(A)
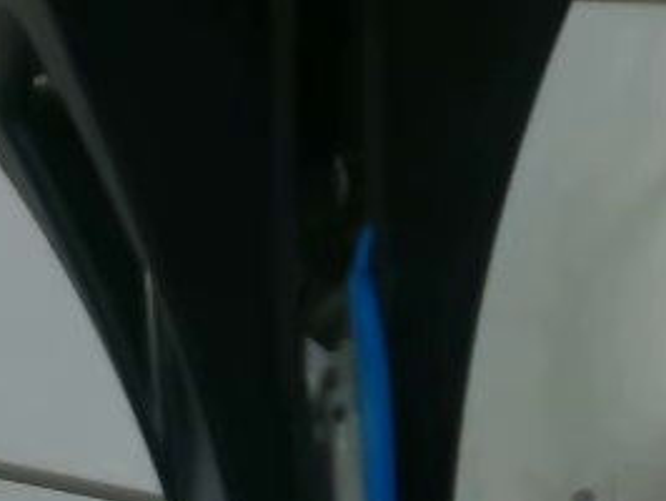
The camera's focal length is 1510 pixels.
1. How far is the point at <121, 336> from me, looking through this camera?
171 millimetres.
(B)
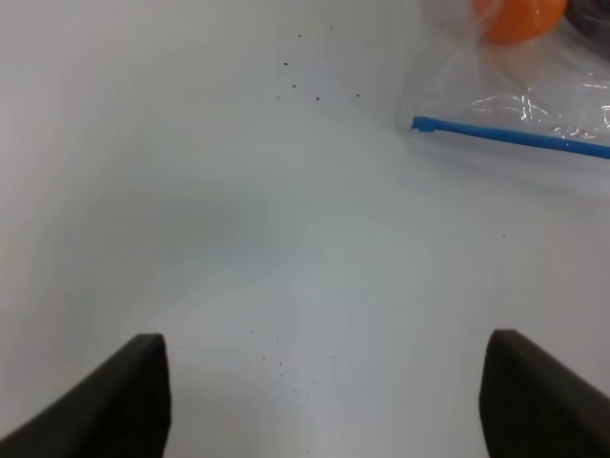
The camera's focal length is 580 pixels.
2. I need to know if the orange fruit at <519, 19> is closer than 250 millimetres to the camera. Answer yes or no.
No.
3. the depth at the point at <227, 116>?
460 millimetres.
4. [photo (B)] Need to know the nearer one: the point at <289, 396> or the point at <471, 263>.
The point at <289, 396>.
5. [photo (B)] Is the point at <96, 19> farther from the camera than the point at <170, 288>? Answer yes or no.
Yes.
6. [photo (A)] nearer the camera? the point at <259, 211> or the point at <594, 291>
The point at <259, 211>.
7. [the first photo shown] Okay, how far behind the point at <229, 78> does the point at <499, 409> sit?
260 millimetres.
